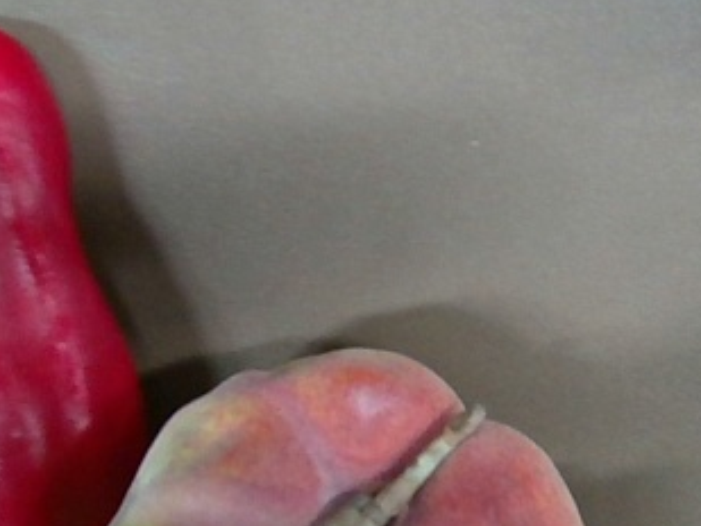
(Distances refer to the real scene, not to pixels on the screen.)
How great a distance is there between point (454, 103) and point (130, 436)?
0.085 meters

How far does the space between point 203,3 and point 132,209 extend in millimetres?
43

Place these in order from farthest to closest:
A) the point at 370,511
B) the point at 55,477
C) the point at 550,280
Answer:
the point at 550,280
the point at 55,477
the point at 370,511

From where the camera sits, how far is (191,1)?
17.0 centimetres

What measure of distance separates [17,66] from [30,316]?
0.044m

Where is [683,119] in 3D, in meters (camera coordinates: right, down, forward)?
(0.063, -0.027, 0.161)

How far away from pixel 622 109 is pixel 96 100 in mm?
102

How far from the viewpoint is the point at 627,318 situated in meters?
0.172

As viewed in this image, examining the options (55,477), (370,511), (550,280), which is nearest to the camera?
(370,511)

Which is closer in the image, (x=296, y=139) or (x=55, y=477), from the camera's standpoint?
(x=55, y=477)

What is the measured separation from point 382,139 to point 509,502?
0.073 m

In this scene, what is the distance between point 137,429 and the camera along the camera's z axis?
0.161m

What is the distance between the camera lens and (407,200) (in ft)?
0.568

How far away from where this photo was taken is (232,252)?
181mm

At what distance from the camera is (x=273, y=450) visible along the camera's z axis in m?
0.133

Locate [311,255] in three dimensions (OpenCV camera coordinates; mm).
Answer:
(-7, -2, 179)

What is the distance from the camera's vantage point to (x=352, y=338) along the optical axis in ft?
0.595

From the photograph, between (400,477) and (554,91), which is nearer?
(400,477)

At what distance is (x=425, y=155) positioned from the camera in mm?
170

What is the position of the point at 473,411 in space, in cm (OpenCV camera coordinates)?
(2.0, 2.4, 14.3)

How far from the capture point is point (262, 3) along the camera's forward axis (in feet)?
0.550

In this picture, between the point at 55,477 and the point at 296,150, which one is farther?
the point at 296,150

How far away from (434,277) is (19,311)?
0.076m
